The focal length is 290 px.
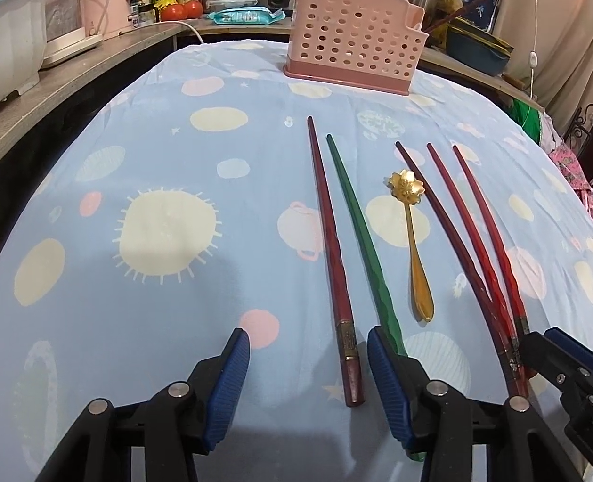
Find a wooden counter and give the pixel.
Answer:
[14, 107]

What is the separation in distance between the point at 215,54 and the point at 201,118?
237mm

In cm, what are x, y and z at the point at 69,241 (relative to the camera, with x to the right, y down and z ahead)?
(-14.5, -0.2, 14.2)

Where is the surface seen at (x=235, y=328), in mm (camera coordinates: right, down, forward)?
(-26, 37, 116)

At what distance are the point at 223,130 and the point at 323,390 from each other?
0.210 metres

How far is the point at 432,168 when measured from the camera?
232mm

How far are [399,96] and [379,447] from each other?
39.6 centimetres

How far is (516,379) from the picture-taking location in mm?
112

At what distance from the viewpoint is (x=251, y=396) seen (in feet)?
0.350

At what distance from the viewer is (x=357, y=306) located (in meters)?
0.140

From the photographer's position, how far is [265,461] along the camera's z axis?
0.090 m

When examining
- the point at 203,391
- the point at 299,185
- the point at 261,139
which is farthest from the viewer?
the point at 261,139

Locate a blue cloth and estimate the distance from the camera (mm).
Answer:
(164, 177), 185 mm

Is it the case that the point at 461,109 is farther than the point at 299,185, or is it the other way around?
the point at 461,109

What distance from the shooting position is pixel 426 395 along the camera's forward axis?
6.8cm

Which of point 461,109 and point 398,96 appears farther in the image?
point 461,109

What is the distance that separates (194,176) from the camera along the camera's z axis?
188mm

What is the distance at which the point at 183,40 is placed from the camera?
536 mm

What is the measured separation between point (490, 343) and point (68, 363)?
226 millimetres
